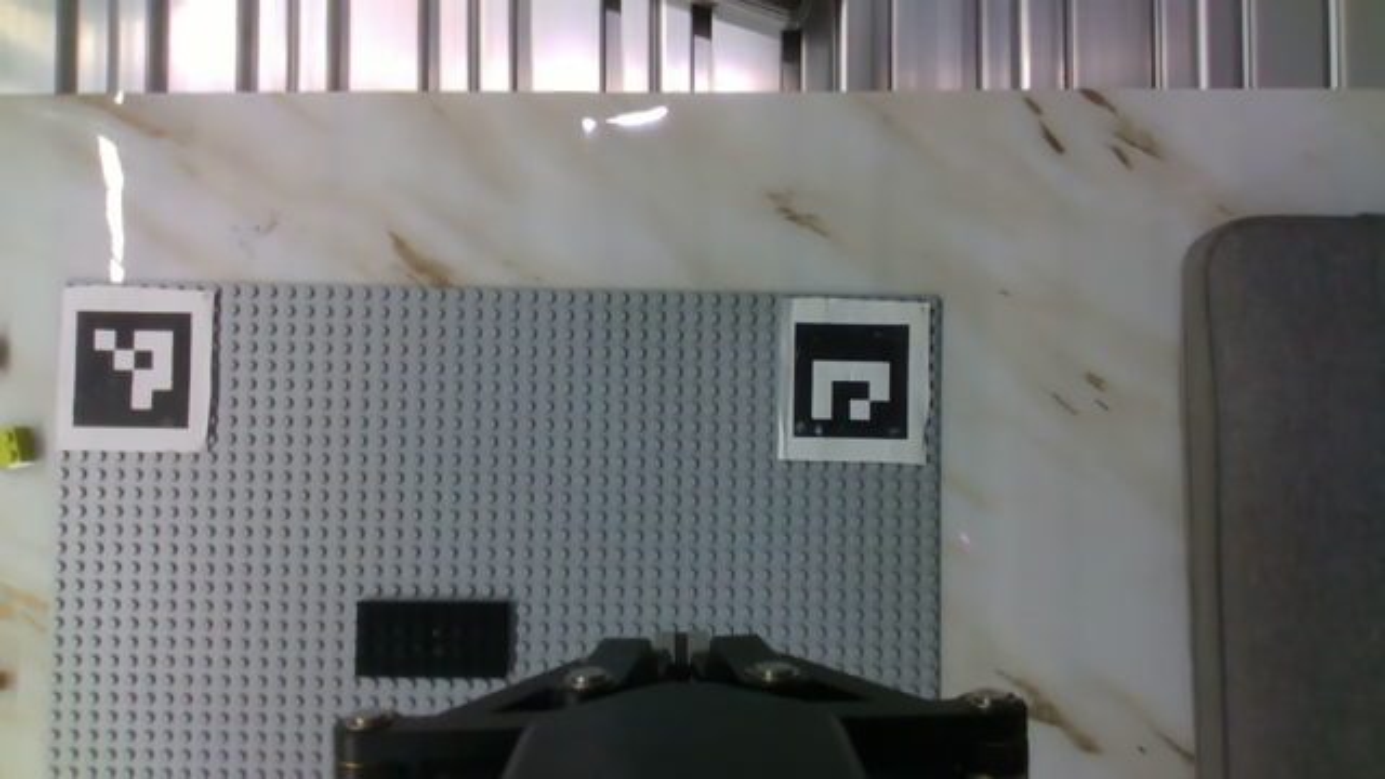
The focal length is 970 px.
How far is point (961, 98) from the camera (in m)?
0.431
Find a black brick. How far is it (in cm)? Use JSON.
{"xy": [433, 637], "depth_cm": 41.8}
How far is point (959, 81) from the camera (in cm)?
43.6
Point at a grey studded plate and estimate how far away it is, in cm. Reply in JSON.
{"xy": [542, 498], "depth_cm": 42.4}
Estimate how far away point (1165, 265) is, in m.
0.428
